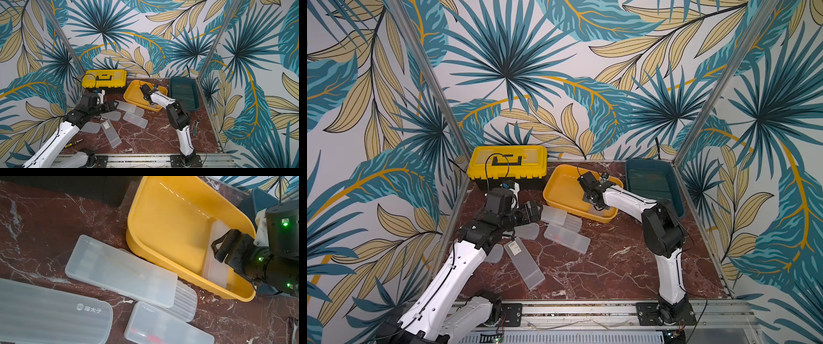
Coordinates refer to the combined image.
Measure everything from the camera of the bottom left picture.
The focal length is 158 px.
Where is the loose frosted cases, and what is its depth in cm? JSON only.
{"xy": [121, 272], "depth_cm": 28.1}
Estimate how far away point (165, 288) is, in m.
0.312
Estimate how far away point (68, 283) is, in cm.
27.6
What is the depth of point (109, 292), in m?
0.304
